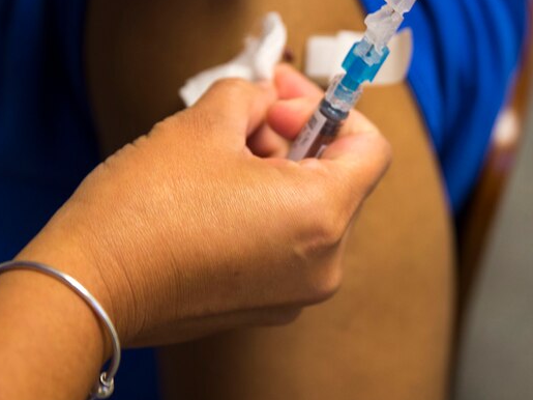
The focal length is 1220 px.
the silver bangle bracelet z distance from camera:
41.1 cm
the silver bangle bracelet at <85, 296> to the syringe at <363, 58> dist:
13.9 cm
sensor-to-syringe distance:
46.6 cm
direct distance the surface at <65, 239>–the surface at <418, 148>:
22.0 cm
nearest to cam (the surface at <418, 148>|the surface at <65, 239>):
the surface at <65, 239>
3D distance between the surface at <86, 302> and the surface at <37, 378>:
3.0 cm
